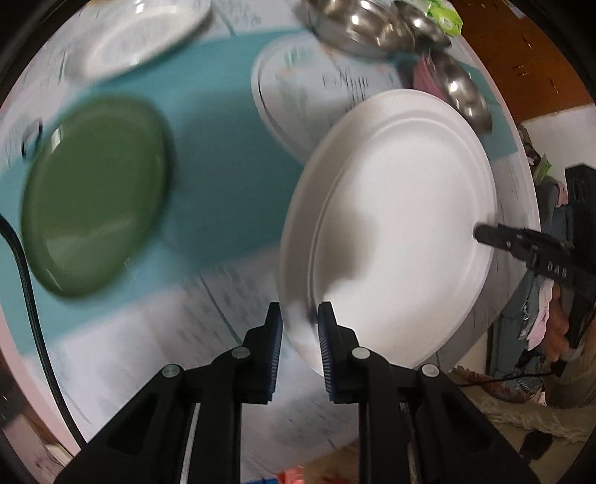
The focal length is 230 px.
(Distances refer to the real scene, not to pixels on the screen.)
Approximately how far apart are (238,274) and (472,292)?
0.21m

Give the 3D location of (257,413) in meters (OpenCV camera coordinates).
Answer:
(-0.033, 0.136, 0.157)

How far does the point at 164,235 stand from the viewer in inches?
5.47

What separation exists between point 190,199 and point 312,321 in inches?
4.42

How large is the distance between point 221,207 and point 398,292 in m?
0.13

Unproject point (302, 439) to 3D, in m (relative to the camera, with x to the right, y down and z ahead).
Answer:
(0.006, 0.182, 0.168)

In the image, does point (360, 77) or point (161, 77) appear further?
point (360, 77)

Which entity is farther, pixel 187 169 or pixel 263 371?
pixel 187 169

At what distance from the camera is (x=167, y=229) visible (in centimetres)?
13.9

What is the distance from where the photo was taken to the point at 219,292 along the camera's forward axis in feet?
0.49

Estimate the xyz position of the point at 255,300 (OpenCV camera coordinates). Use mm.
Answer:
(-29, 33, 155)

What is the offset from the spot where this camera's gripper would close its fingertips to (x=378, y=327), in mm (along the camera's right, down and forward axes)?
(54, 15, 9)

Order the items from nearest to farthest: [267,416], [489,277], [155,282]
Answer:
[155,282] → [267,416] → [489,277]

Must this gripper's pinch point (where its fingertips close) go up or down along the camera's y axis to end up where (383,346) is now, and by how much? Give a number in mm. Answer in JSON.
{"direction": "down", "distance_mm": 30}

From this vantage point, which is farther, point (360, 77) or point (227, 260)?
point (360, 77)

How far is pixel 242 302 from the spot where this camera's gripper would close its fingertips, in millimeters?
43

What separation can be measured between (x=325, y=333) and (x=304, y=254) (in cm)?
3.4

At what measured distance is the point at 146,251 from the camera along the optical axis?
13.5 centimetres

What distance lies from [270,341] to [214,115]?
16.0 centimetres

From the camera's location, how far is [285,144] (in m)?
0.16

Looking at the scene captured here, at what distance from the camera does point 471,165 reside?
0.12 m

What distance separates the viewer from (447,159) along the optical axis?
113mm

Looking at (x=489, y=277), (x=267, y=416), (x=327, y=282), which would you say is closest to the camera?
(x=327, y=282)

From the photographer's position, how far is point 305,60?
15.9 cm

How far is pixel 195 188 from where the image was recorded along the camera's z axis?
143 millimetres

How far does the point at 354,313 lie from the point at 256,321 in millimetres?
69

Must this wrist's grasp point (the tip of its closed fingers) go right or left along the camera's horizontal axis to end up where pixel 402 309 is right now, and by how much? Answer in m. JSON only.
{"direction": "right", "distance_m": 0.073}
